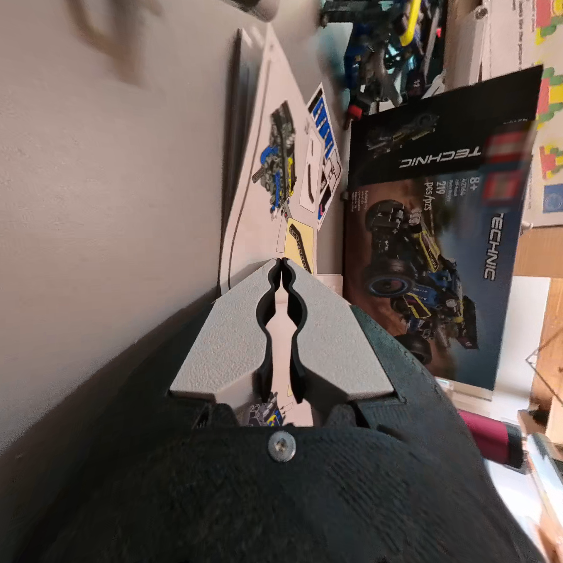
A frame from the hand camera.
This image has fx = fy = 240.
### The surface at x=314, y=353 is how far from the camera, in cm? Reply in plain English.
Close to 7.5 cm.

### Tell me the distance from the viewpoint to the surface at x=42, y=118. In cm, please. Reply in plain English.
It's 6.1 cm away.

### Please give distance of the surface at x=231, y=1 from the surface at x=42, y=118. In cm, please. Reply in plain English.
5.8 cm or so.

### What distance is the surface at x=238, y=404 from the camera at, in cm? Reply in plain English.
Somewhere near 7.1 cm.

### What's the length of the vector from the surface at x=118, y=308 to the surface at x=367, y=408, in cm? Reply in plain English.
Around 8.3 cm.

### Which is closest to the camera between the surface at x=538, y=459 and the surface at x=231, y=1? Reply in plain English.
The surface at x=231, y=1, I think.

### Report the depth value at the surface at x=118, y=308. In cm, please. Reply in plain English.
The camera is 8.0 cm from the surface at x=118, y=308.

